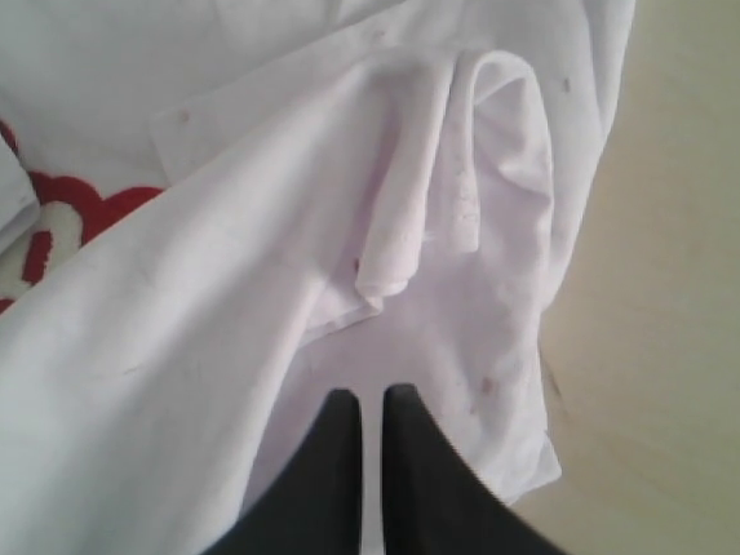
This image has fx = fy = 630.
### Need depth of the folded sleeve near (473, 174) from the camera. Measure in cm. Just the number.
19.2

### Need depth of the spot at pixel (351, 536) from the camera. Measure in cm. Just the number.
7.6

### Need depth of the spot at pixel (236, 347) from the camera. Measure in cm. Just the number.
20.0

### Need depth of the spot at pixel (353, 127) from the camera. Measure in cm. Just the number.
20.5

